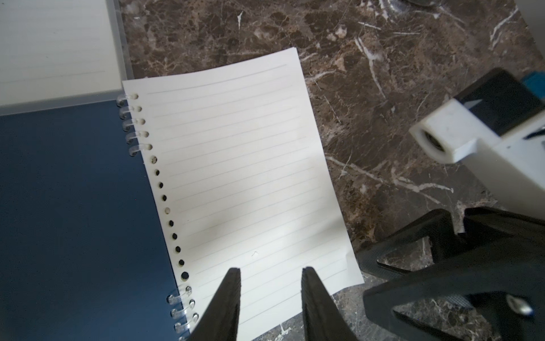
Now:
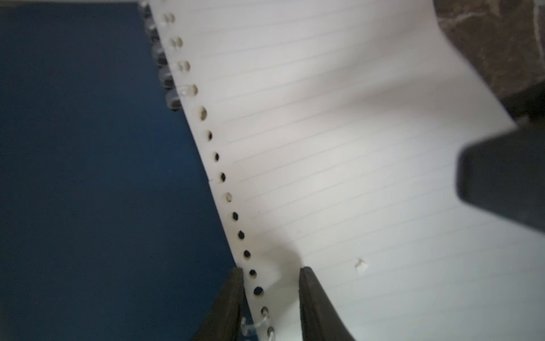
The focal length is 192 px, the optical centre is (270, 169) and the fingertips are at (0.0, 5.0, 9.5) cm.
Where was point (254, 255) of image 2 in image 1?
[183, 250]
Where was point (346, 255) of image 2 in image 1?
[245, 248]
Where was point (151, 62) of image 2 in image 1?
[121, 130]
